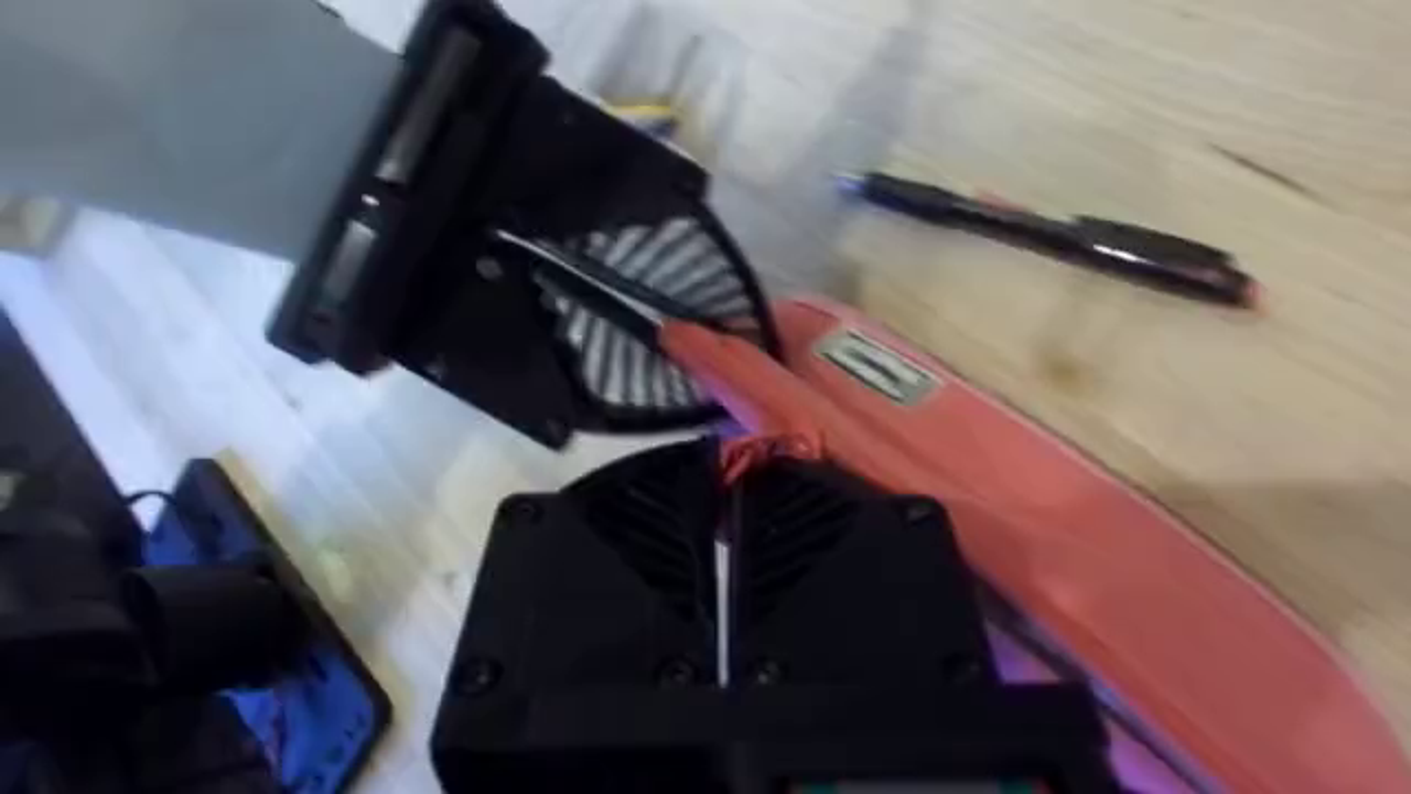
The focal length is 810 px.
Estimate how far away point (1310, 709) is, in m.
0.183
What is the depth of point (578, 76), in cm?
37.6
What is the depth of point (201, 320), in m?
0.482
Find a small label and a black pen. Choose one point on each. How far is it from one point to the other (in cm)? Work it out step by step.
Small label: at (878, 367), depth ≈ 25.3 cm
Black pen: at (1138, 254), depth ≈ 25.6 cm
Gap across the image ≈ 9.0 cm
Depth gap = 25.6 - 25.3 = 0.3 cm
Distance = sqrt(gap across the image^2 + depth gap^2) = sqrt(9.0^2 + 0.3^2) = 9.0 cm
